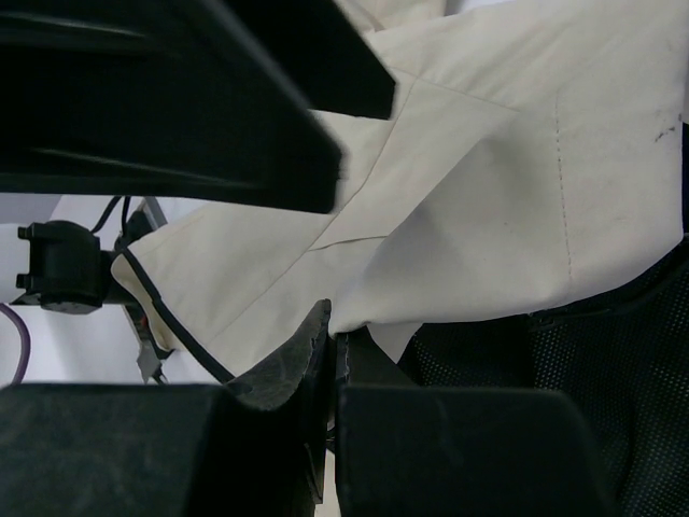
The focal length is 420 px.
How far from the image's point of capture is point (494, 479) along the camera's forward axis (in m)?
0.029

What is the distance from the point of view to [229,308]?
1.145 feet

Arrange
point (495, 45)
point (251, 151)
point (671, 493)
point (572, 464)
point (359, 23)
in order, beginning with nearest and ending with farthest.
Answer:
point (572, 464), point (251, 151), point (671, 493), point (495, 45), point (359, 23)

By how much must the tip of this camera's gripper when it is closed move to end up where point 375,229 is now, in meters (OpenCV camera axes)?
(0.020, -0.037, 0.144)

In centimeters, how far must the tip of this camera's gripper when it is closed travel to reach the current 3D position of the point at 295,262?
18.1

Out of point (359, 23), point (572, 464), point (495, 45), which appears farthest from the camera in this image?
point (359, 23)

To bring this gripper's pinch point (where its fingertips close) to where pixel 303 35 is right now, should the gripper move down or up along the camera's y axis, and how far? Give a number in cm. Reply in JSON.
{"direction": "up", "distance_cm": 8.1}

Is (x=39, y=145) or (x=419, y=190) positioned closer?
(x=39, y=145)

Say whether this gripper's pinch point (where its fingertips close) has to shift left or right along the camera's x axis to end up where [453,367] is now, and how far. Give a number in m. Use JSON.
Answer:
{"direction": "right", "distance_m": 0.064}

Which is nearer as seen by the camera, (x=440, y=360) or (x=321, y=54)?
(x=321, y=54)

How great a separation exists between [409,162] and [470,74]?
6.7 centimetres

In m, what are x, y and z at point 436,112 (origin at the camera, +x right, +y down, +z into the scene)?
(0.056, -0.096, 0.283)

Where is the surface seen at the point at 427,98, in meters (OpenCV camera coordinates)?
(0.051, -0.108, 0.288)

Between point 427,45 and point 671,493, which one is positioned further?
point 427,45

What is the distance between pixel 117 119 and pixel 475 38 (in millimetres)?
268

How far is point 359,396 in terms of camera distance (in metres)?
0.033

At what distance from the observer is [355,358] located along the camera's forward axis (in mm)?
91

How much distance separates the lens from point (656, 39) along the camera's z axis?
0.199 metres

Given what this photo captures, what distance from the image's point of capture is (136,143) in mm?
63

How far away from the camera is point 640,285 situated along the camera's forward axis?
0.225 meters

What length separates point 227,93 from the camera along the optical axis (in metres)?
0.060

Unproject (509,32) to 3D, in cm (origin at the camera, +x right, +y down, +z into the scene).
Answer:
(9.5, -13.6, 25.6)

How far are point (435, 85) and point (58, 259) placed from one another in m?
0.379

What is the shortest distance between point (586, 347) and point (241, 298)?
0.247 metres

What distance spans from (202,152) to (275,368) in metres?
0.044

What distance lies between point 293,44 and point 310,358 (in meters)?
0.088

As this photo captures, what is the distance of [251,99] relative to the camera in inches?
2.43
